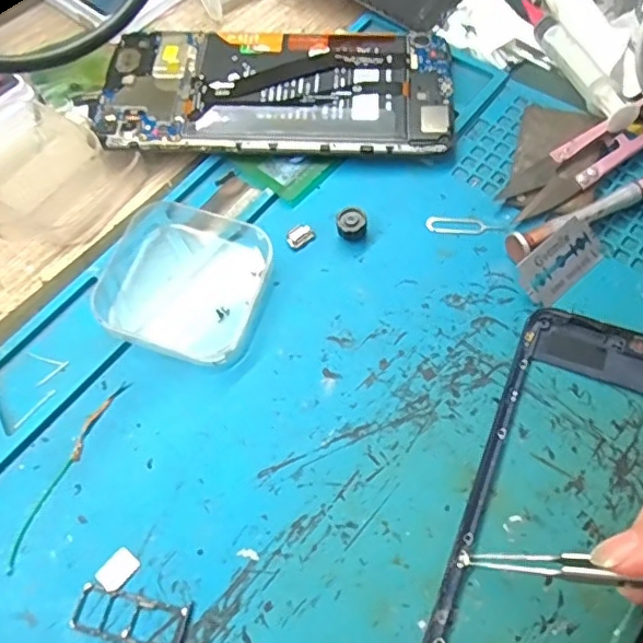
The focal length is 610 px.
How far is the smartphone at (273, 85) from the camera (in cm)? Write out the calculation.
Edges: (99, 94), (452, 96)
Actual size across the view ≈ 17.4 cm
Size in the image = √((452 - 99)² + (96 - 94)²) = 353 px
Depth = focal length · actual size / size in the image = 610 · 17.4 / 353 = 30.1 cm
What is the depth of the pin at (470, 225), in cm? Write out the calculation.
Edges: (425, 225), (505, 228)
Actual size across the view ≈ 3.5 cm
Size in the image = √((505 - 425)² + (228 - 225)²) = 80 px
Depth = focal length · actual size / size in the image = 610 · 3.5 / 80 = 26.7 cm
